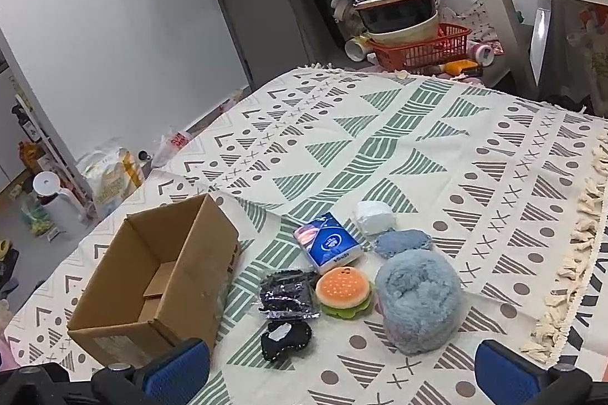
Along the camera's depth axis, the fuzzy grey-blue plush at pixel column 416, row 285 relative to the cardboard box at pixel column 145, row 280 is closer.
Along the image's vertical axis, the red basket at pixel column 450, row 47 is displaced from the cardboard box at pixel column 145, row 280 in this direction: up.
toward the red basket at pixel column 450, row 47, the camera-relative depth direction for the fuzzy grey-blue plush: farther
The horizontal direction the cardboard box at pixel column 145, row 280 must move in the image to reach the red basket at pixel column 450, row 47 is right.
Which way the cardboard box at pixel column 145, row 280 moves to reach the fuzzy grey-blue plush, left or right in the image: right.
